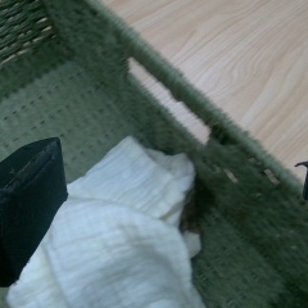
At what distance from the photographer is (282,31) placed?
324mm

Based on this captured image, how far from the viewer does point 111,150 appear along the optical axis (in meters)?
0.236

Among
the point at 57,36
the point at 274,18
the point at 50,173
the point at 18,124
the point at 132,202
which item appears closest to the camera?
the point at 50,173

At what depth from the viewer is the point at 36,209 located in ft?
0.260

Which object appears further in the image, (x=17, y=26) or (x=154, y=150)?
(x=17, y=26)

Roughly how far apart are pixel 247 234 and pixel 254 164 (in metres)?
0.097

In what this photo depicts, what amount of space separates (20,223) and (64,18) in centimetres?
21.8

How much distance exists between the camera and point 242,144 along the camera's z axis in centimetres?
14.1

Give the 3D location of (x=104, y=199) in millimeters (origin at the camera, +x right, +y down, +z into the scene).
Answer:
(-37, 34, 211)

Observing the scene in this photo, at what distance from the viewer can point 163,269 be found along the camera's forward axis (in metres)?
0.183

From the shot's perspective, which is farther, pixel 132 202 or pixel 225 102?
pixel 225 102

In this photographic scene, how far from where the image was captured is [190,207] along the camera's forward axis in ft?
0.704

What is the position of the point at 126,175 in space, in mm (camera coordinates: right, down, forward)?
(-21, 17, 221)

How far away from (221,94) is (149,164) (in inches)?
4.84

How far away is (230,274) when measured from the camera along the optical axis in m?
0.218

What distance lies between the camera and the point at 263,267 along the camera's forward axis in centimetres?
21.8

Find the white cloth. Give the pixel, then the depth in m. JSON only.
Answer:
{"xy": [118, 245], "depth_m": 0.183}

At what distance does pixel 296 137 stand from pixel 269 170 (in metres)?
0.153
